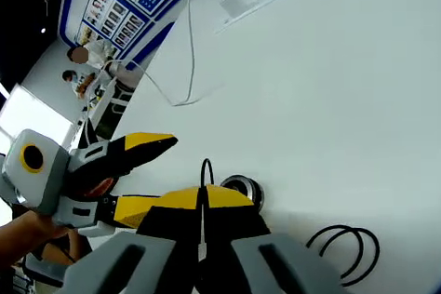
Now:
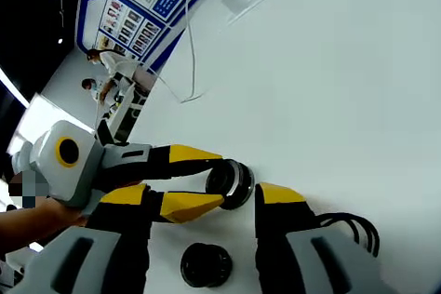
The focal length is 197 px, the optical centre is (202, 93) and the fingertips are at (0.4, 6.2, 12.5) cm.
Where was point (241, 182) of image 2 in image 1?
[254, 198]
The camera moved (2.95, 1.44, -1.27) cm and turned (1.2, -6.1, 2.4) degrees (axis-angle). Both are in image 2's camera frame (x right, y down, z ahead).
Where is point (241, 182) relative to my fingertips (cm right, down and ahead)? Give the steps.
Same point in image 1: (254, 198)
Lens distortion: too large to triangulate
Depth by eye ≈ 13.8 cm
Right of the camera ≈ 2.9 cm
Down from the camera ≈ 6.8 cm
From the fingertips = (right, down, depth) − fingertips = (2.9, 6.8, 13.8) − (0.4, 6.2, 12.5) = (2.5, 0.6, 1.3) cm
Is that point where the fingertips would close? maybe
